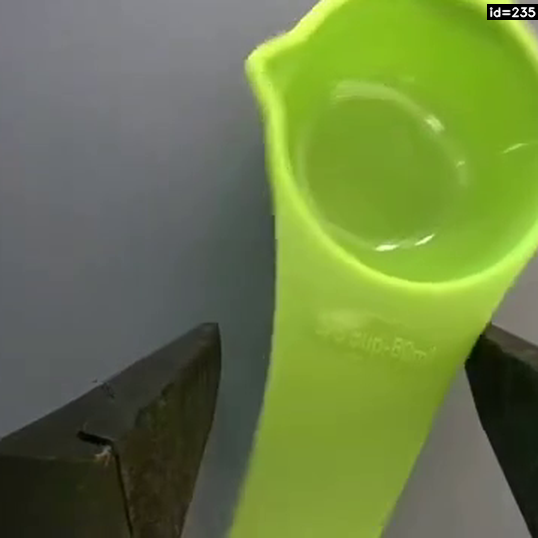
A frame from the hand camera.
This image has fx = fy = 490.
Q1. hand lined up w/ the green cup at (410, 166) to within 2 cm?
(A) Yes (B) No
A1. B

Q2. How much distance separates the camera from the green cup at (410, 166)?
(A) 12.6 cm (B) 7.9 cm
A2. A

